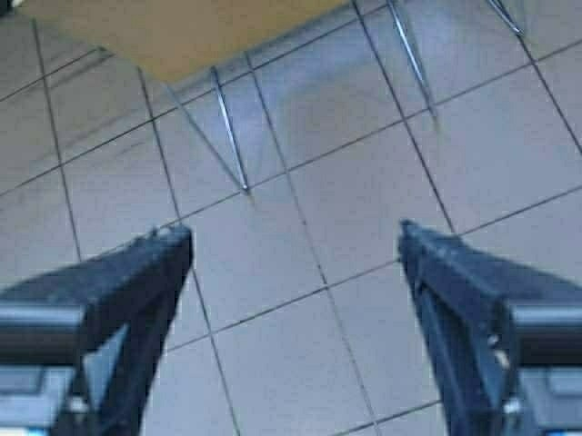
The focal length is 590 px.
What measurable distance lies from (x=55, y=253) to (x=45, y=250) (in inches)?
1.10

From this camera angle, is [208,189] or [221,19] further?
[208,189]

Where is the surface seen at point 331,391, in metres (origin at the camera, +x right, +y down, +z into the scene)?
(0.030, 0.386, 1.205)

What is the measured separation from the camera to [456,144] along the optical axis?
1255mm

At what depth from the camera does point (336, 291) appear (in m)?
1.249

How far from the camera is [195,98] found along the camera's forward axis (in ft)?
4.690

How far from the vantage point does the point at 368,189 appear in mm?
1284

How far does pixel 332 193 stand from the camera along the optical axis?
130.3cm

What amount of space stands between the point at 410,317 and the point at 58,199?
2.942 ft

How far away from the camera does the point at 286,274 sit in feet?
4.222

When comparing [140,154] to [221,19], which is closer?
[221,19]

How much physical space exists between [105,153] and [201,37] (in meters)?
0.731

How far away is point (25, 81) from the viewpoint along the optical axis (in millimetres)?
1549

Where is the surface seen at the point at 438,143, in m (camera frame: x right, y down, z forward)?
(0.262, -0.130, 1.266)

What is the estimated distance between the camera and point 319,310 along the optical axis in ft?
4.098

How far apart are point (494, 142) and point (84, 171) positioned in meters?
0.972

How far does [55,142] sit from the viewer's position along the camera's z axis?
1.484 m

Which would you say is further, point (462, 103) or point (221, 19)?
point (462, 103)

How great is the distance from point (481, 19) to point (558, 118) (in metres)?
0.285

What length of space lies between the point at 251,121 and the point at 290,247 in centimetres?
31.8

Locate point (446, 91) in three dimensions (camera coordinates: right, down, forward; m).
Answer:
(0.282, -0.246, 1.289)
